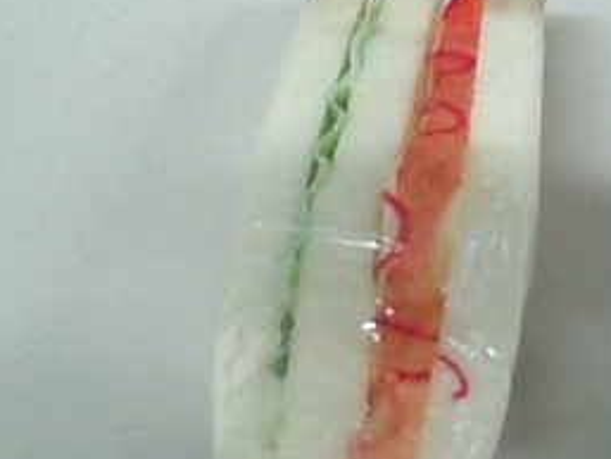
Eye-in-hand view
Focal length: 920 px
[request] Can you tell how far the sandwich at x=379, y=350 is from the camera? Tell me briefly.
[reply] 13.8 cm or so.
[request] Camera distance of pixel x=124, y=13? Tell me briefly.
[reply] Depth: 23.2 cm.
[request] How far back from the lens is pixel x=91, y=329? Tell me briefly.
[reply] Estimated at 25.2 cm.
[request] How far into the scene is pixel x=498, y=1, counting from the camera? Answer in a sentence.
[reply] I'd say 17.3 cm.
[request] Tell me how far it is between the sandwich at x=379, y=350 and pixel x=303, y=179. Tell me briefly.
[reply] Around 3.4 cm, point to point.
